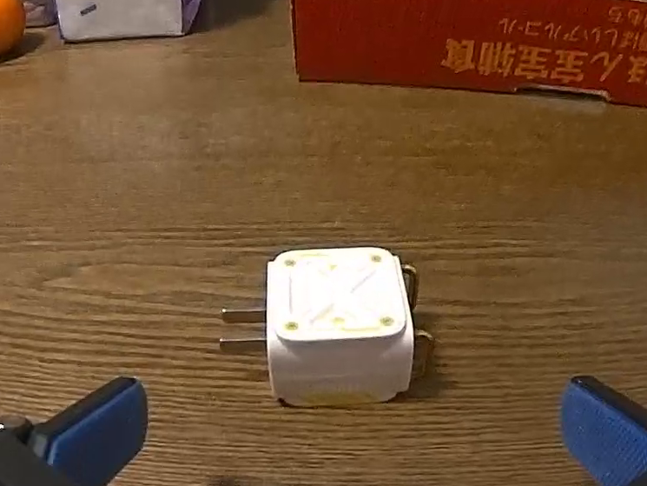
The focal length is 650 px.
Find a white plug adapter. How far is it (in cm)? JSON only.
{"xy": [340, 326], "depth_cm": 18.4}
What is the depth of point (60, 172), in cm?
30.5
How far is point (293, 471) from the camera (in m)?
0.181
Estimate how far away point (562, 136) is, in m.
0.339
